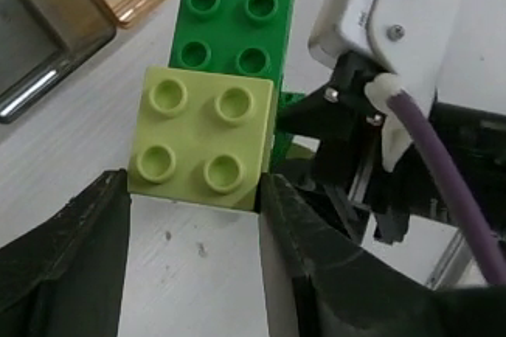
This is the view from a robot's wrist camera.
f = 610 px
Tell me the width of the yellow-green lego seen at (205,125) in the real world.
0.032 m
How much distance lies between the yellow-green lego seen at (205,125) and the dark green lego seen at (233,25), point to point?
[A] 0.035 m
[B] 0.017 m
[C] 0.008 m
[A] 0.035 m
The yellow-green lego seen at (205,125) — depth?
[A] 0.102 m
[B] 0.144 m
[B] 0.144 m
